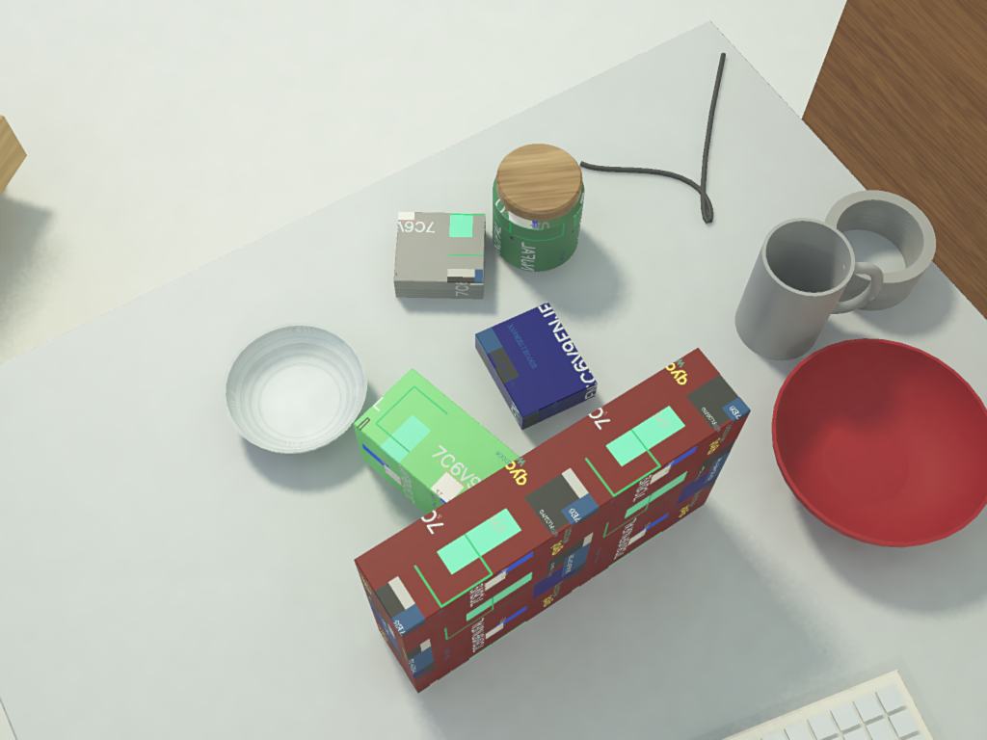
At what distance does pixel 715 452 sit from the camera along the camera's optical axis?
798 mm

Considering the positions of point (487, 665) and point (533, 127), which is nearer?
point (487, 665)

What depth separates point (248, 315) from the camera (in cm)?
100.4

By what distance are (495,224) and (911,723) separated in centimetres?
52.0

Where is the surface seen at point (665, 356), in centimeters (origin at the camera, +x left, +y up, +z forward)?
(-15.0, 1.2, 98.7)

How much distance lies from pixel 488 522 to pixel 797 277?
419mm

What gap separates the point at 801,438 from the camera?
941 mm

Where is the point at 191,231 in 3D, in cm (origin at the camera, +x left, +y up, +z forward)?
(53.9, 24.7, 201.5)

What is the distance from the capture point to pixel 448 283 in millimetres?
989

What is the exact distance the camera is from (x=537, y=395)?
94.0 cm

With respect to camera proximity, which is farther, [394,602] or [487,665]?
[487,665]

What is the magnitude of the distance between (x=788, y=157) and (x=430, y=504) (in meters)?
0.496

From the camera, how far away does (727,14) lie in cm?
225.1

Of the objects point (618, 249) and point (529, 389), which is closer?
point (529, 389)

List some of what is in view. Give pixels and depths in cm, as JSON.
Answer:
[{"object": "bowl", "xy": [882, 442], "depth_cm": 94.7}]

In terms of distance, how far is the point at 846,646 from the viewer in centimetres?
87.4

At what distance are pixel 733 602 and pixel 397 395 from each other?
0.310 metres

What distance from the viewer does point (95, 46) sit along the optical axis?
2.207 metres
